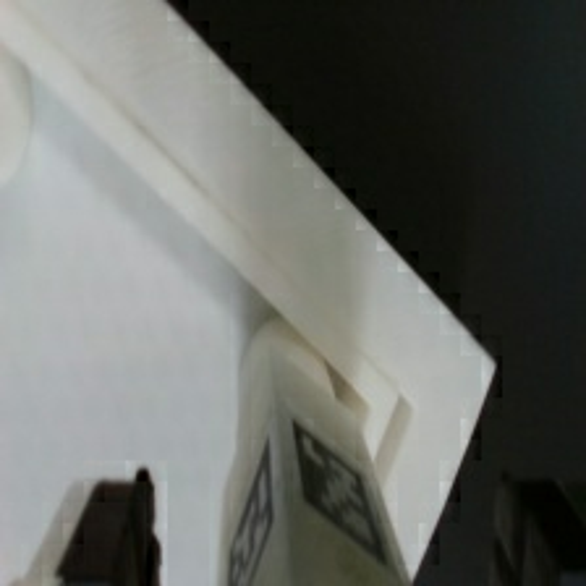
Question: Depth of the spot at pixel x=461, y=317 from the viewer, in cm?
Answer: About 15.6cm.

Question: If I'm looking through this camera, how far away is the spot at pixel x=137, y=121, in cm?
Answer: About 11.1cm.

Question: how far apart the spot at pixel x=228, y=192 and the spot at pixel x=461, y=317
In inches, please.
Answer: About 3.7in.

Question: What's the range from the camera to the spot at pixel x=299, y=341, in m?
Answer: About 0.132m.

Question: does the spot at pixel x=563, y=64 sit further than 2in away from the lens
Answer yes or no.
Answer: Yes.

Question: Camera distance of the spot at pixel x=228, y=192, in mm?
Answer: About 115mm.

